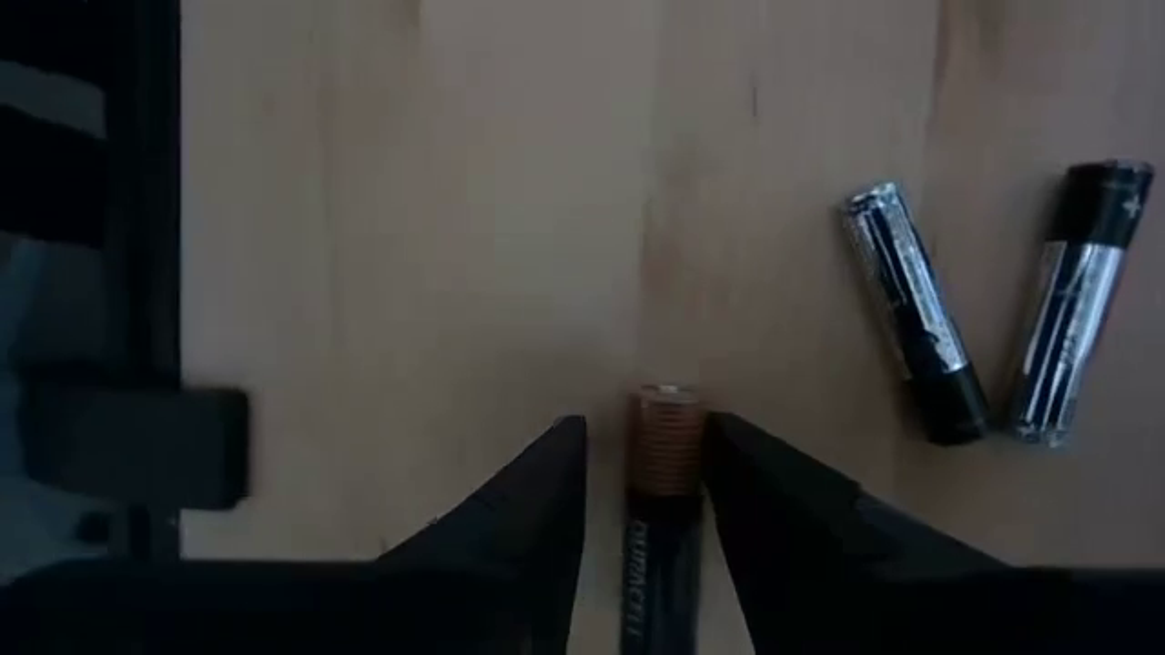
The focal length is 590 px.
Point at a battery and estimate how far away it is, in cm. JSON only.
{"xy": [940, 375], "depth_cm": 8.6}
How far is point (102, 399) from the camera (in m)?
0.12
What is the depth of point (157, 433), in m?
0.12
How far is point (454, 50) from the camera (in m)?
0.10
